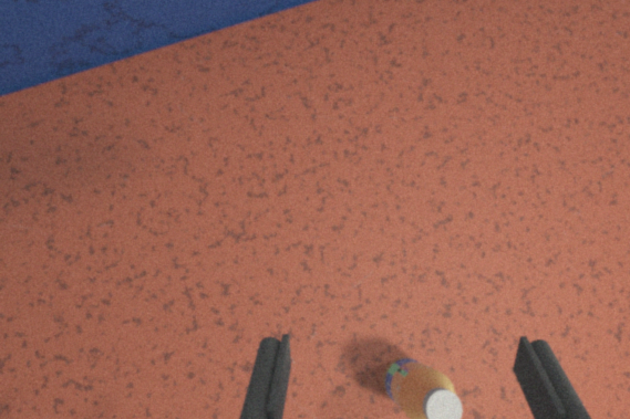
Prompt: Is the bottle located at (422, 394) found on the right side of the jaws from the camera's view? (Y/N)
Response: Y

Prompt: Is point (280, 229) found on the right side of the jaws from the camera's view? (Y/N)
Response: N

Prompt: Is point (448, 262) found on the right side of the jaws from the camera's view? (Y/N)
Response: Y

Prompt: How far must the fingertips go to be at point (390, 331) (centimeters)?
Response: Something like 38.8 cm.

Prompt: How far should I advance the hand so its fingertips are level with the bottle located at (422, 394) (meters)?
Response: Around 0.165 m to go.

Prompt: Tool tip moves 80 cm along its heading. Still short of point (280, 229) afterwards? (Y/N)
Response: N

